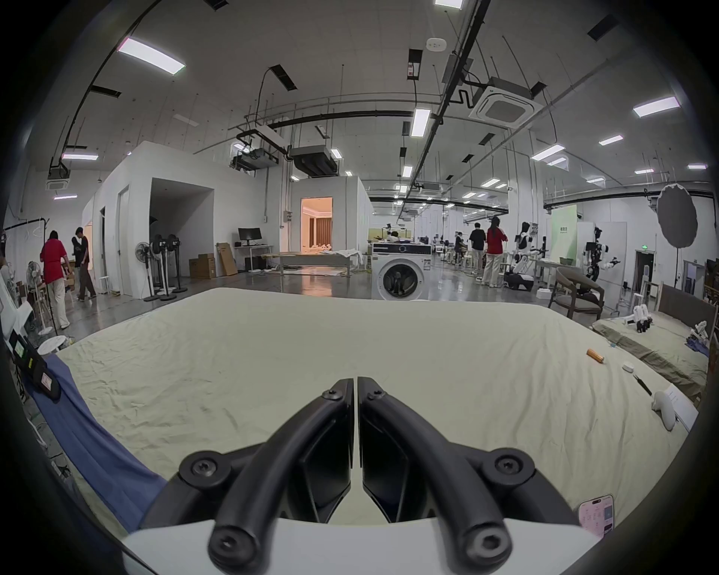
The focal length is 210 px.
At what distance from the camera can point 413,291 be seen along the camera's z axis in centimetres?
217.3

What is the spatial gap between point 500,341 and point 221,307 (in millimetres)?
1104

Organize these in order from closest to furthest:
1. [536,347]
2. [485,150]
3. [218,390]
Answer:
1. [218,390]
2. [536,347]
3. [485,150]

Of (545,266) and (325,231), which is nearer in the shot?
(545,266)

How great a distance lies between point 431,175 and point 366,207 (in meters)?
3.23

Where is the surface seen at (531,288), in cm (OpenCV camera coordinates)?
(422.4, 2.0, 410.7)

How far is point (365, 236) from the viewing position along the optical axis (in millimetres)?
7729

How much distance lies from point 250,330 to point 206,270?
17.412ft

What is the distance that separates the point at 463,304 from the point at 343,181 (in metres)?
6.83

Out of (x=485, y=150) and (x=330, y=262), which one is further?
(x=485, y=150)

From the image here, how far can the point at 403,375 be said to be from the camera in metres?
0.44

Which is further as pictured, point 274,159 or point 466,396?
point 274,159

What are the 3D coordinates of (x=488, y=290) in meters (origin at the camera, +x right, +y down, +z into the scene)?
(2.703, 0.056, 3.958)

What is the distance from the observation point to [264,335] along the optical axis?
603 millimetres

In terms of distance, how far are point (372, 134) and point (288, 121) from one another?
4.40 meters

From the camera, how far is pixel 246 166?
17.814 feet

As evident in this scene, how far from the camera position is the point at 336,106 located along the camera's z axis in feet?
16.19

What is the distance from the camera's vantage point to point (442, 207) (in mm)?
7327

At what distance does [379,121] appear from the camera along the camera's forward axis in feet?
19.68

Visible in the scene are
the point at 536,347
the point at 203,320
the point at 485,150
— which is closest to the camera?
the point at 536,347

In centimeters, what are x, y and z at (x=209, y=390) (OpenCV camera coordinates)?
(-30.7, 21.0, 33.3)

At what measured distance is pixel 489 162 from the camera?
6.58 metres

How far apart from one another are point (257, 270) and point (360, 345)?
5887mm
